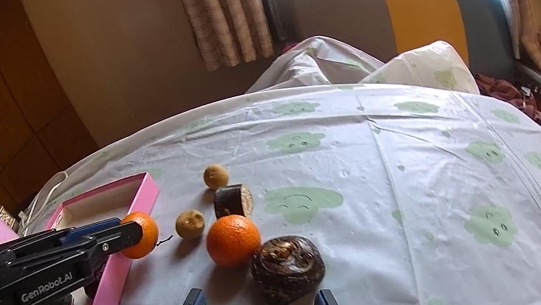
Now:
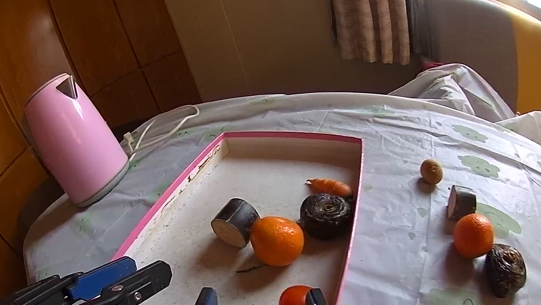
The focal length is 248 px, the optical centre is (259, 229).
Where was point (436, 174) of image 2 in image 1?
[216, 179]
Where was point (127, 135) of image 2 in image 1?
[21, 215]
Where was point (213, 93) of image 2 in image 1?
[108, 138]
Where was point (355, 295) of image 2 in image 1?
out of view
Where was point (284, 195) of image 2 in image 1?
hidden
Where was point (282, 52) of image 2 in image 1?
[157, 81]
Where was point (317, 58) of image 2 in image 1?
[189, 77]
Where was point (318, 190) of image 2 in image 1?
hidden
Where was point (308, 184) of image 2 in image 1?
hidden
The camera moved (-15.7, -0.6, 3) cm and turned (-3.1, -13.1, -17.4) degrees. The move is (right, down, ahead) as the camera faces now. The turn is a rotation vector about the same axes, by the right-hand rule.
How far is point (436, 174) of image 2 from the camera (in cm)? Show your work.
Same point in image 1: (216, 179)
Lens distortion: too large to triangulate
Depth by eye ≈ 20.8 cm
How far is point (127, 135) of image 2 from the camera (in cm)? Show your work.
Same point in image 1: (21, 215)
Lens distortion: too large to triangulate
Depth by eye ≈ 52.3 cm
